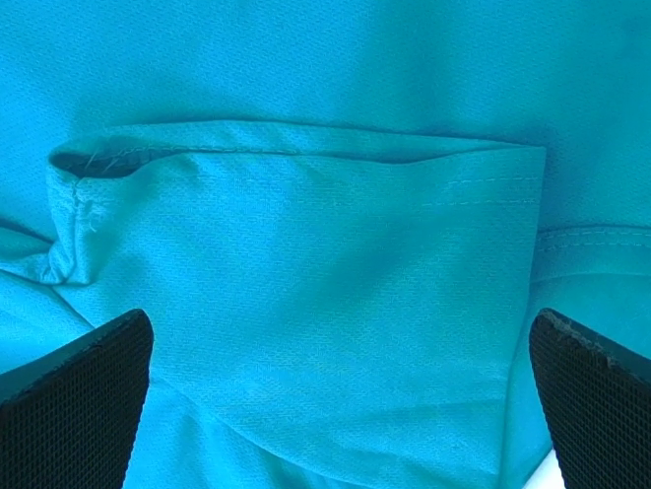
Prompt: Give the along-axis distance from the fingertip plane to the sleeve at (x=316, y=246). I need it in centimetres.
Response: It's 4.7 centimetres.

